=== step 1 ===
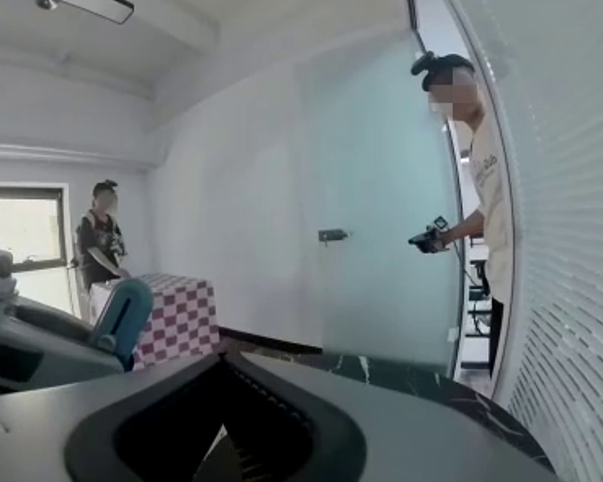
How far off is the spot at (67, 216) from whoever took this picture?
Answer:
Roughly 1.98 meters
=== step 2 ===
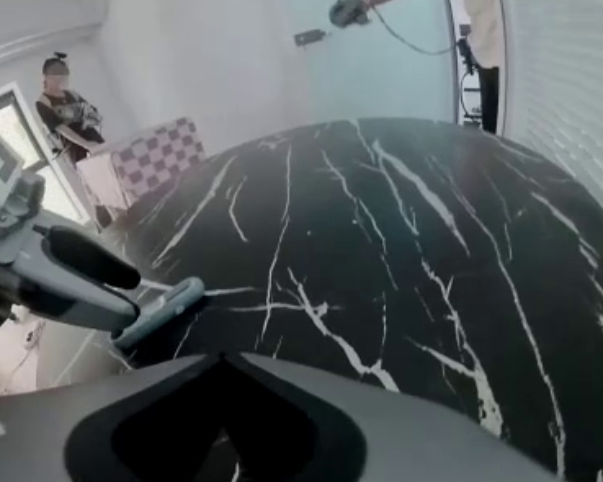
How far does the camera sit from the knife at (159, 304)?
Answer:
Roughly 0.20 meters
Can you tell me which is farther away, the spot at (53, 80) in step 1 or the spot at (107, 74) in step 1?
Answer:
The spot at (107, 74) in step 1
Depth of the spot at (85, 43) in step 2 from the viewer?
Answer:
Roughly 1.62 meters
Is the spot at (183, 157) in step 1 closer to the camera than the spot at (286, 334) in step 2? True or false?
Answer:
False
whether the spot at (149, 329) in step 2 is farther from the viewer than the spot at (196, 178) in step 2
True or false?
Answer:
False
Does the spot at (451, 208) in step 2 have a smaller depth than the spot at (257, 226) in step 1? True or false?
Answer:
True
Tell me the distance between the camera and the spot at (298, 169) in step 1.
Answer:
Roughly 1.92 meters
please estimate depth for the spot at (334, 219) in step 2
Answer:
Roughly 0.30 meters
